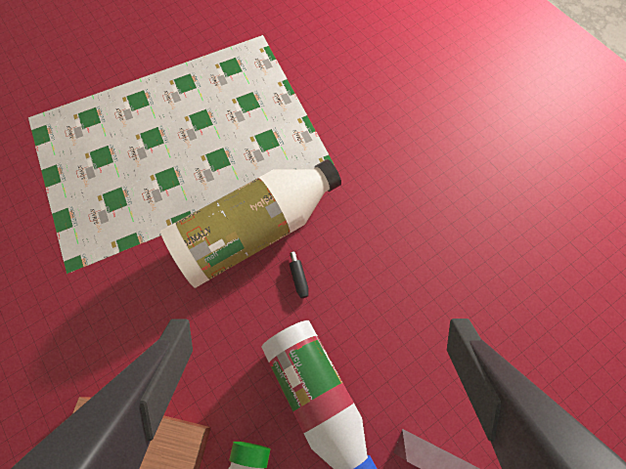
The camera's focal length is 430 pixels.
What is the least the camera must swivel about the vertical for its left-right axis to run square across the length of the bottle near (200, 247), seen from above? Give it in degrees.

61

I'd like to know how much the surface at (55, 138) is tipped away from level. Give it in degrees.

0

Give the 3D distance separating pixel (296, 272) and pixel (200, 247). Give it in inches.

4

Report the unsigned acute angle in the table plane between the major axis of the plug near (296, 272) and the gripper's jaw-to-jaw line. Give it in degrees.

74

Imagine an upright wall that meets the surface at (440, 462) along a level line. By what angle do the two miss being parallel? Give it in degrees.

18

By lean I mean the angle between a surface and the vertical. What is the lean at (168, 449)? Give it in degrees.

90

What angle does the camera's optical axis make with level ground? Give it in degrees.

68

